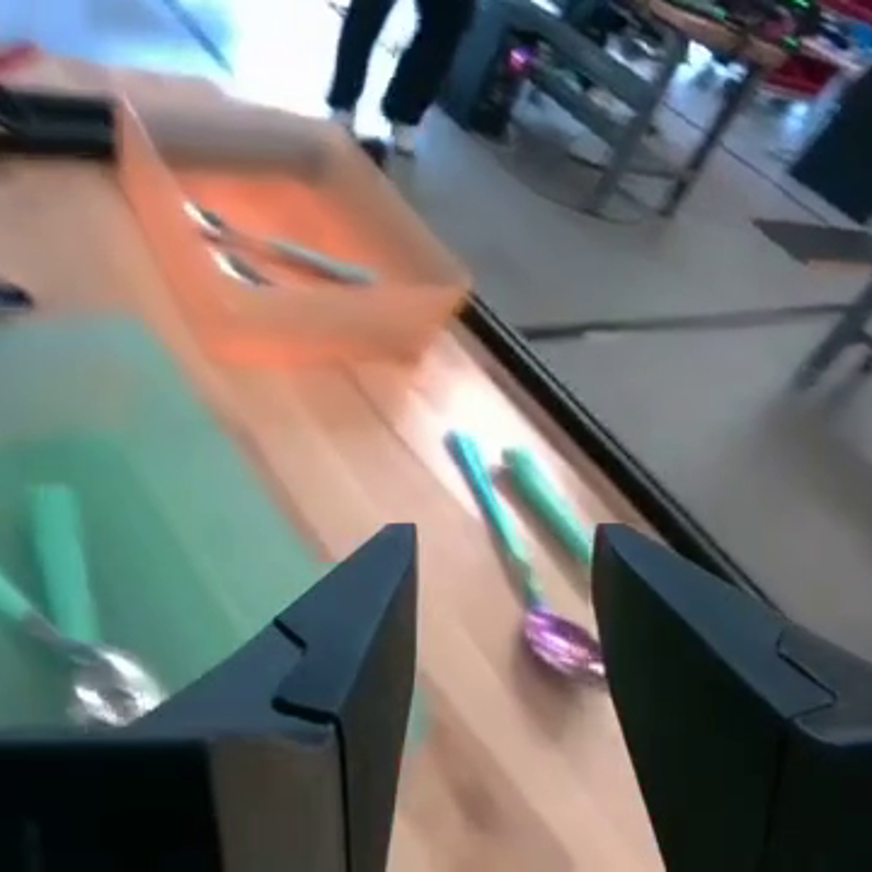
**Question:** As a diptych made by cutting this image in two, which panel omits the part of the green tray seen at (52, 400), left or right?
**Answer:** right

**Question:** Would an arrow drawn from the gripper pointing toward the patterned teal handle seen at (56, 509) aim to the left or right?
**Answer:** left

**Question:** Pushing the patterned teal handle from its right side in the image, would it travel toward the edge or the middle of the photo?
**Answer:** the edge

